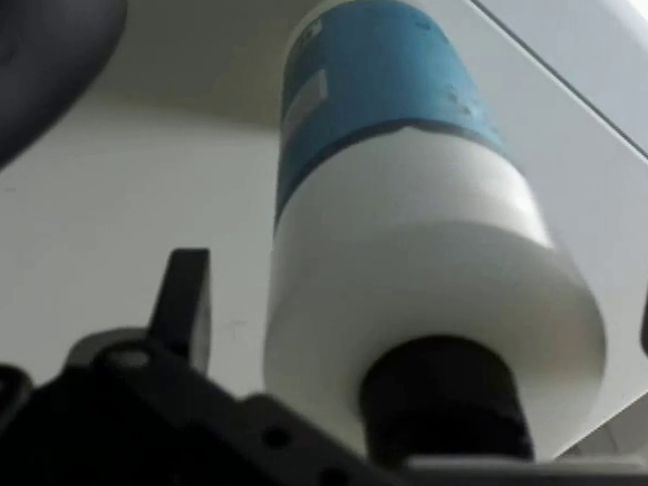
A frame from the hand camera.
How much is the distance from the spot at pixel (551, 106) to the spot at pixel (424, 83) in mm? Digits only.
117
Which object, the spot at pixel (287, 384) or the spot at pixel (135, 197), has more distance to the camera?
spot at pixel (135, 197)
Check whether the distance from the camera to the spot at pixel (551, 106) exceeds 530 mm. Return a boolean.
false
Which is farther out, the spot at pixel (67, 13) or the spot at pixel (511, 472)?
spot at pixel (67, 13)
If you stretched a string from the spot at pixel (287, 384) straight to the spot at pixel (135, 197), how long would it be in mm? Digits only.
185
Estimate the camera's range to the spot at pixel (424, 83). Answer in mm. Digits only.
215
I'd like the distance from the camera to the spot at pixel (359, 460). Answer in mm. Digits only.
90
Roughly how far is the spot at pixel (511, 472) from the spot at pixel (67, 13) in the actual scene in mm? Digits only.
99
